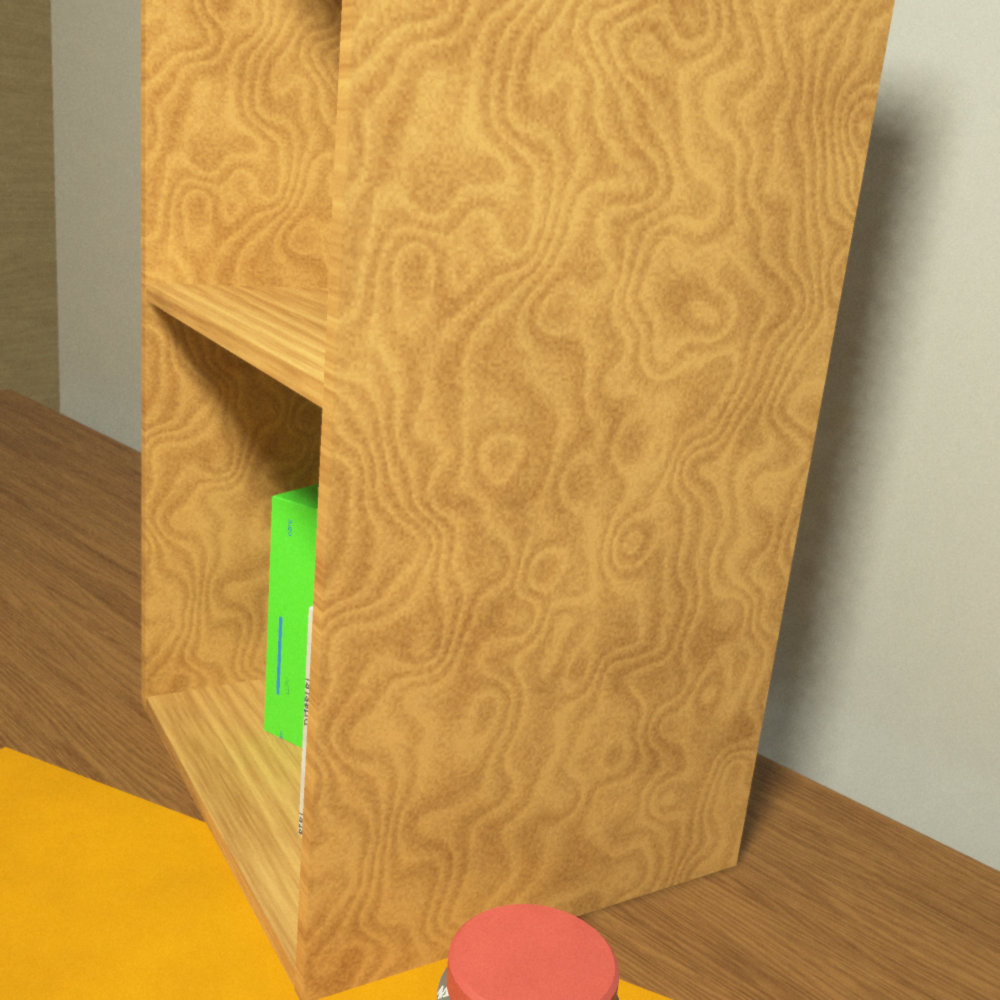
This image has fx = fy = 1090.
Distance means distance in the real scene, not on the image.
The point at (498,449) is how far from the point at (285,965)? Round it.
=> 29 cm
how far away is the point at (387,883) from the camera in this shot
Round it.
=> 54 cm
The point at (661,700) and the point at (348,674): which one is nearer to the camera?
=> the point at (348,674)
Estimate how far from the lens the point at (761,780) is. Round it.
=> 78 cm
